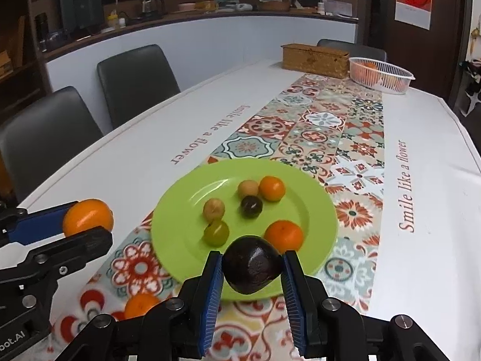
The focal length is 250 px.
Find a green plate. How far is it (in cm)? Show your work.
Pixel: (178, 225)
Endpoints: (151, 223), (335, 213)
Apparent size = √((335 - 151)² + (223 - 213)²) = 184 px
Real size ≈ 22.0 cm
Distance from the camera = focal length · real size / apparent size = 250 · 22.0 / 184 = 29.9 cm
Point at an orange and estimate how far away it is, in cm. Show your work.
Pixel: (285, 236)
Endpoints: (271, 223), (299, 248)
Apparent size = √((299 - 271)² + (248 - 223)²) = 38 px
Real size ≈ 3.8 cm
Distance from the camera = focal length · real size / apparent size = 250 · 3.8 / 38 = 25.0 cm
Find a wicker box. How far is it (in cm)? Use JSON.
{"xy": [305, 58], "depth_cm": 83.6}
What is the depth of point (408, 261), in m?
0.25
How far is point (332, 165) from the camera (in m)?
0.39
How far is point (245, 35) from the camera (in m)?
1.73
